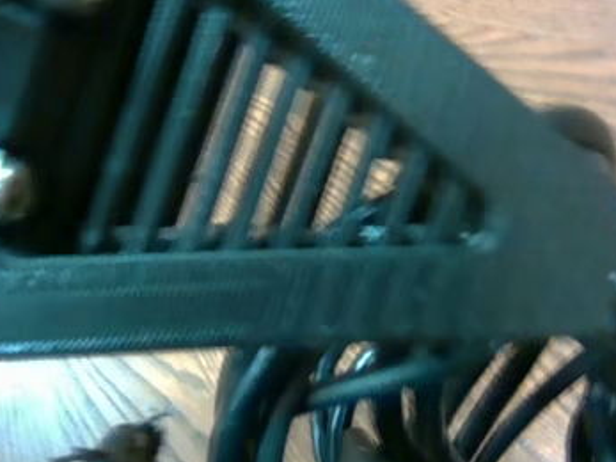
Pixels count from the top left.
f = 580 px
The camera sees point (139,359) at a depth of 13.3 inches.
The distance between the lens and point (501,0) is 16.1 inches.
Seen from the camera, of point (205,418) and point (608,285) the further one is point (205,418).
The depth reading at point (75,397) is 13.4 inches.
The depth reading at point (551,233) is 2.3 inches.
